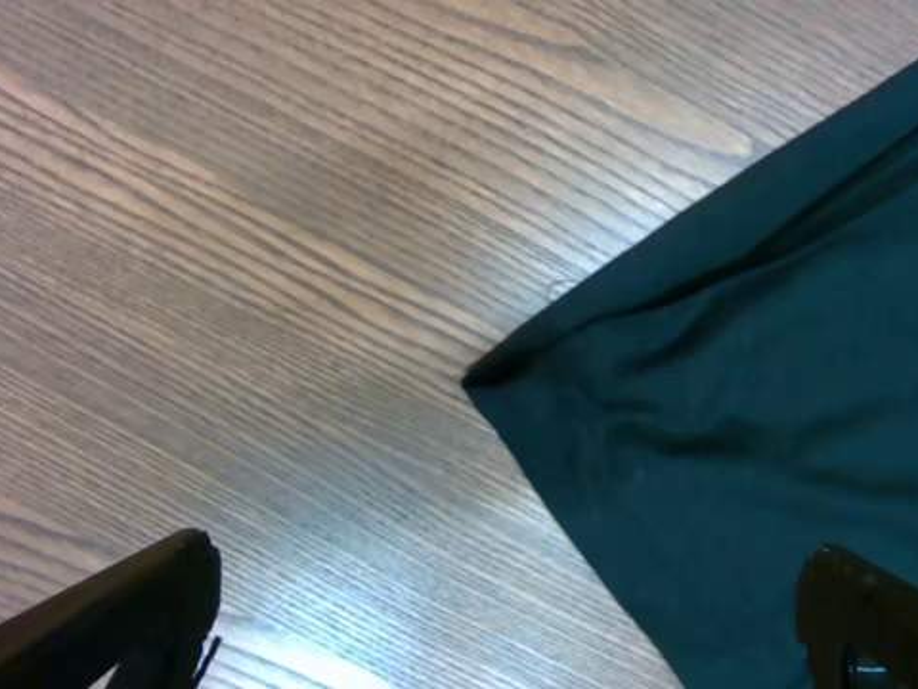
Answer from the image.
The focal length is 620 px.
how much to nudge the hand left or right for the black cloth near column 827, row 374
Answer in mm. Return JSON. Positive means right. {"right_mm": 138}
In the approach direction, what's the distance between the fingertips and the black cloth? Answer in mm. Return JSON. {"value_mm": 167}
